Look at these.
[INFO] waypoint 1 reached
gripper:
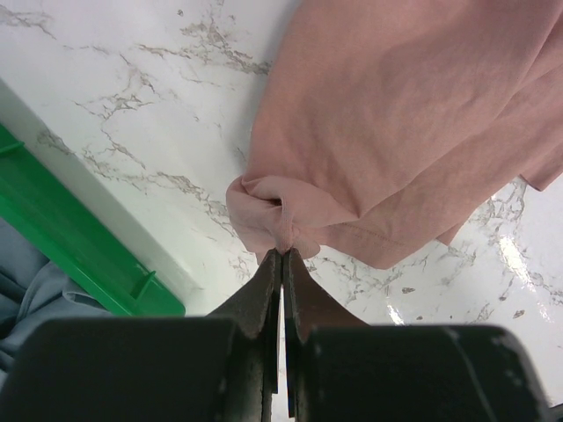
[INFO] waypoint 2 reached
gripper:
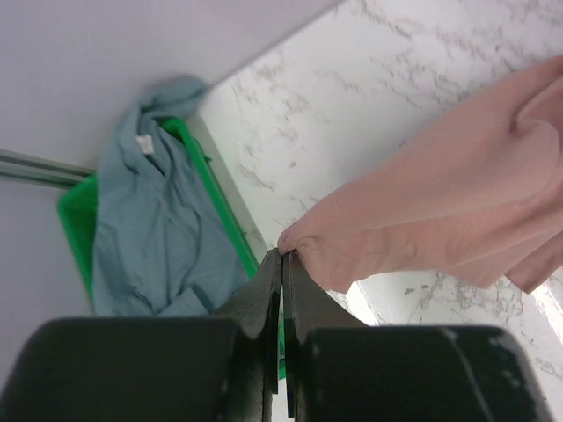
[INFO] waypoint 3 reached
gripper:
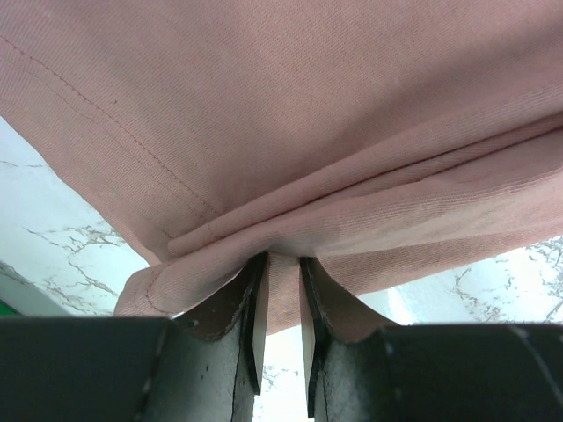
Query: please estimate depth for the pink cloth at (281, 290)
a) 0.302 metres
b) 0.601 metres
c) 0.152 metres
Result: c
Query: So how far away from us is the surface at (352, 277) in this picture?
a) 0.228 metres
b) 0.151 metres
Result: b
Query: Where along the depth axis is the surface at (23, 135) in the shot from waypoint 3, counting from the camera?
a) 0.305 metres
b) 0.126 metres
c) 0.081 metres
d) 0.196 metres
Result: b
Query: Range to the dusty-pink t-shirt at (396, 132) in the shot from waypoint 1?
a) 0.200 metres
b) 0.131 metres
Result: a
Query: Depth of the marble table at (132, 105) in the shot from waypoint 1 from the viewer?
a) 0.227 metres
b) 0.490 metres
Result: a
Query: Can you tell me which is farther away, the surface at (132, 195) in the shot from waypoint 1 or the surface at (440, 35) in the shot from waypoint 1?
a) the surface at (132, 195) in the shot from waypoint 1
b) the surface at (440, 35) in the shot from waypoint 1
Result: a
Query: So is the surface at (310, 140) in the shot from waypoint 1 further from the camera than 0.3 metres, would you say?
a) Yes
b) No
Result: b
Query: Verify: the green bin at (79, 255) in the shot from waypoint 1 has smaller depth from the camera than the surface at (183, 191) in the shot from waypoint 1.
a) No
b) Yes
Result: b
